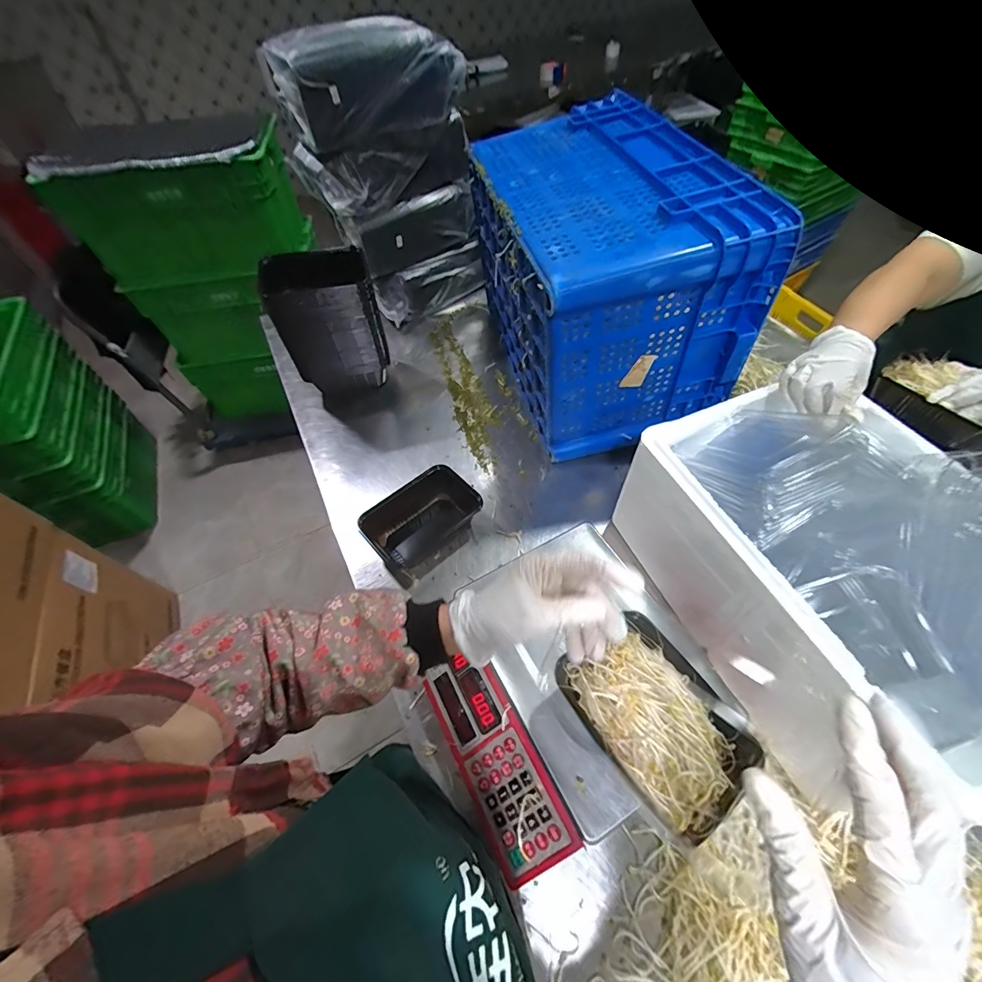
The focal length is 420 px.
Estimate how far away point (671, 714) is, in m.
0.398
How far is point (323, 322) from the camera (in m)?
0.779
